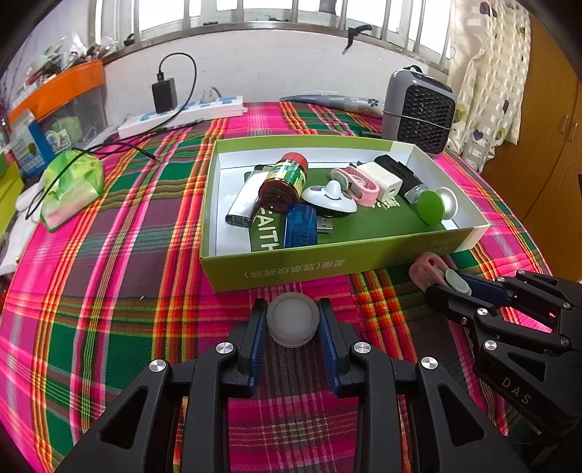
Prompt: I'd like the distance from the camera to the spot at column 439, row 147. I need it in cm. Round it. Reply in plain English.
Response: The spot at column 439, row 147 has a depth from the camera of 26 cm.

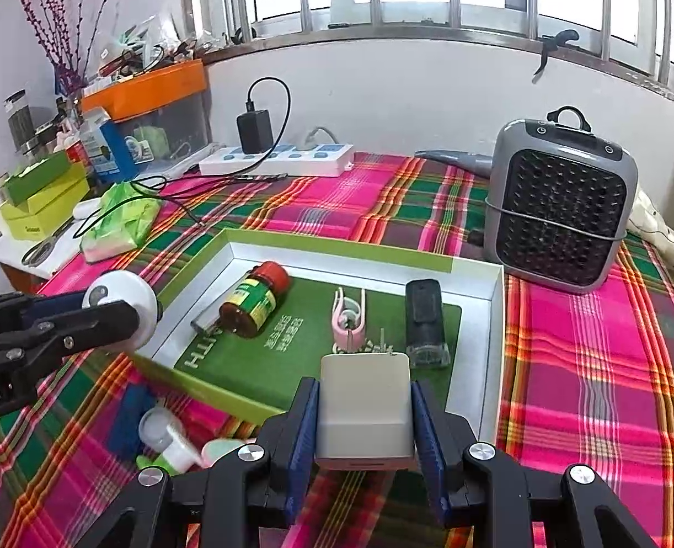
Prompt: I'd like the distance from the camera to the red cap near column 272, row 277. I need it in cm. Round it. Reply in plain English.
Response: The red cap near column 272, row 277 has a depth from the camera of 25 cm.

